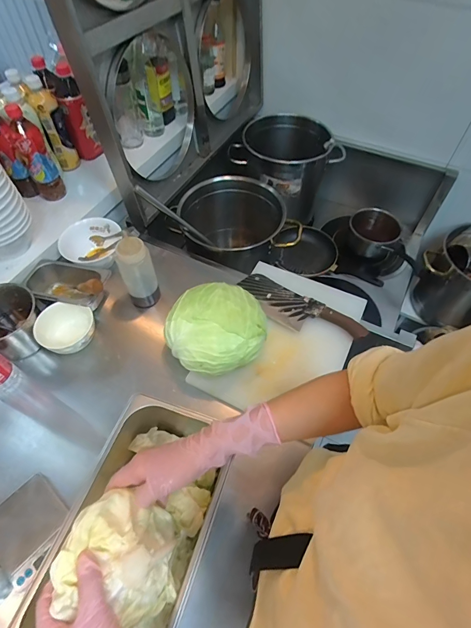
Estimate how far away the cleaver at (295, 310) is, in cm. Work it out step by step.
Opposite edges: (239, 282), (356, 339)
True span ~ 27.7 cm
Span in pixels = sqrt((356 - 239)**2 + (339 - 282)**2) = 130 px
Focal length ~ 350 px
Depth = focal length * true span / span in pixels = 350 * 27.7 / 130 = 74.6 cm
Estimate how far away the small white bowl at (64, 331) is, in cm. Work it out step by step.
Opposite edges: (32, 329), (95, 329)
True span ~ 12.5 cm
Span in pixels = 95 - 32 = 63 px
Depth = focal length * true span / span in pixels = 350 * 12.5 / 63 = 69.4 cm
